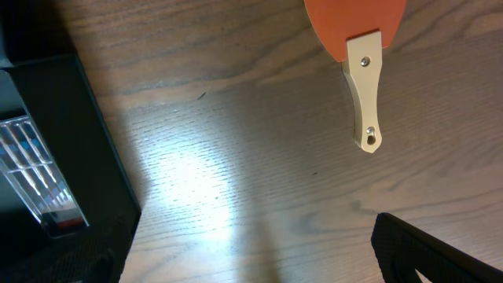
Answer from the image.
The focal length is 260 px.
Q1. The orange scraper at <355, 23>: how far in front of the fingers, along the direction the hand points?
A1. About 7 inches.

Q2. Looking at the gripper, is the orange scraper at <355, 23> off to its left or its right?
A2. Right for the orange scraper at <355, 23>.

Q3. For the hand to aim right at the orange scraper at <355, 23>, up or down according to its camera?
A3. Move up in the image.

